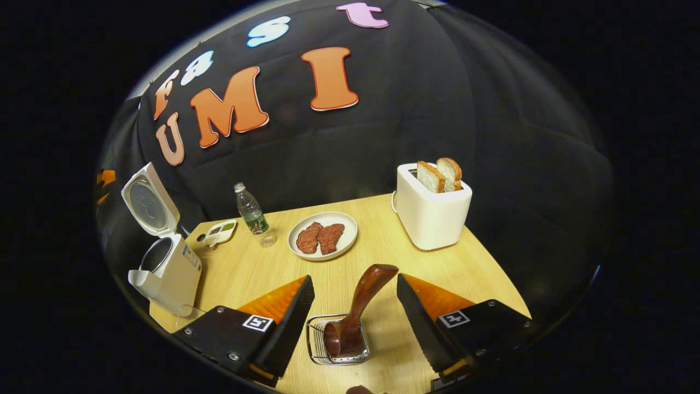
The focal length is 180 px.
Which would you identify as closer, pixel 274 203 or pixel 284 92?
pixel 284 92

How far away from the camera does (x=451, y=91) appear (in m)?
0.453

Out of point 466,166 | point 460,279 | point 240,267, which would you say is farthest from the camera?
point 466,166

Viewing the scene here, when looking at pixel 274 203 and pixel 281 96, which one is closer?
pixel 281 96

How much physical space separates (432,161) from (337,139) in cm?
37.5

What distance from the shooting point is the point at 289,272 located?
37.3 cm

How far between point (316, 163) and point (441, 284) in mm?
565

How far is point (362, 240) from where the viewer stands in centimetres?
44.7

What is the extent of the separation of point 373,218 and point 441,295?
1.421 feet

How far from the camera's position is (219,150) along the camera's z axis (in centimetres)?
53.4

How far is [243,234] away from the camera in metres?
0.552

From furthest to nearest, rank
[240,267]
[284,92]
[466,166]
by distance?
[466,166]
[284,92]
[240,267]

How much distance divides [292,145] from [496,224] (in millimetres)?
904

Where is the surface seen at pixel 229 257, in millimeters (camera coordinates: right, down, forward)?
(-405, 216, 437)

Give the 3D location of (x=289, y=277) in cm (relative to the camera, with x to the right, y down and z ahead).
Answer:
(-15.0, 21.1, 35.8)

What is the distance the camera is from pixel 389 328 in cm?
21.2

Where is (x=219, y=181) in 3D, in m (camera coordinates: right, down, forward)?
(-0.603, -0.093, 0.612)

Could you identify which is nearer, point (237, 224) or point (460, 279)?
point (460, 279)

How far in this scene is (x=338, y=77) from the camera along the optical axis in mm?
441

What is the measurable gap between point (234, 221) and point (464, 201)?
0.797 meters

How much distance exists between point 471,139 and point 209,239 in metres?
1.181

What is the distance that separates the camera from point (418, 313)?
0.084 metres

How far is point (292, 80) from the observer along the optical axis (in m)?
0.428
